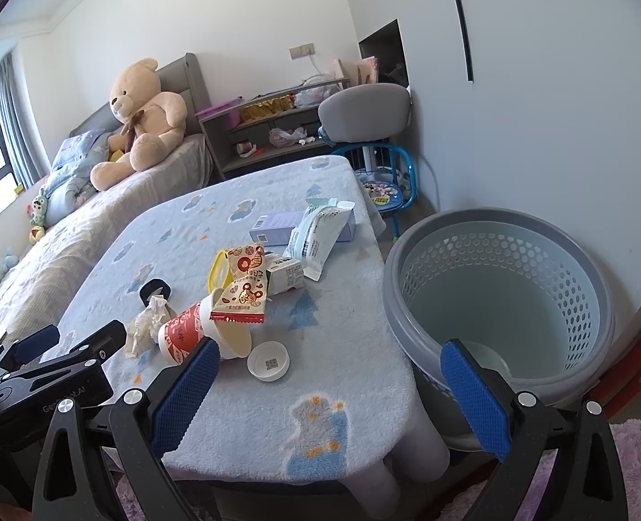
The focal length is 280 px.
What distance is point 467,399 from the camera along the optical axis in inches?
3.08

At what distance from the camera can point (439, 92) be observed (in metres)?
0.661

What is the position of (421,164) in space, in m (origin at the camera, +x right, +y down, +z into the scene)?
(0.417, -0.400, 1.048)

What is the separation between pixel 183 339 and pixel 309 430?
14.1cm

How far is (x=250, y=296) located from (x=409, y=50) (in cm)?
100.3

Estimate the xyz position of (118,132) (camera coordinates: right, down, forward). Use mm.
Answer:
(-1480, -927, 1453)

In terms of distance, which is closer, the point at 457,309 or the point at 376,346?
the point at 376,346

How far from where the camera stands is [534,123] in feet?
1.041

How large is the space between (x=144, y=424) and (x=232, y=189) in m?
0.672

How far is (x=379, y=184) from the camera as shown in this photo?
3.625 feet

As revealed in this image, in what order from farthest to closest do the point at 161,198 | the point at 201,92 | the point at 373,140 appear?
the point at 201,92 > the point at 161,198 > the point at 373,140

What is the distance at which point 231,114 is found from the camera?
156.7 cm

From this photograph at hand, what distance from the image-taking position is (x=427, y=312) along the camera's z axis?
38.7 centimetres

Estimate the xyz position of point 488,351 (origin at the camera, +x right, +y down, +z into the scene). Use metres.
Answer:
(0.305, 0.165, 0.418)

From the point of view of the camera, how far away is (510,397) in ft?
0.205

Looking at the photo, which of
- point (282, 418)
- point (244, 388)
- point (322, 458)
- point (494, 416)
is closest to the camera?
point (494, 416)

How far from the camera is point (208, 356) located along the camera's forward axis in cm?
10.0

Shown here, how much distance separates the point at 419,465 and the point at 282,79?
215.3 cm

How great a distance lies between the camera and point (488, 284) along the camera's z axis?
369mm

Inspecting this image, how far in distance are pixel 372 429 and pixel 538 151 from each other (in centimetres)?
48.4

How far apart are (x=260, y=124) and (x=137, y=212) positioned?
3.254 feet

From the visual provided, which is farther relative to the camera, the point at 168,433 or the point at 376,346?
the point at 376,346

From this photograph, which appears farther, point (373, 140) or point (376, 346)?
point (373, 140)
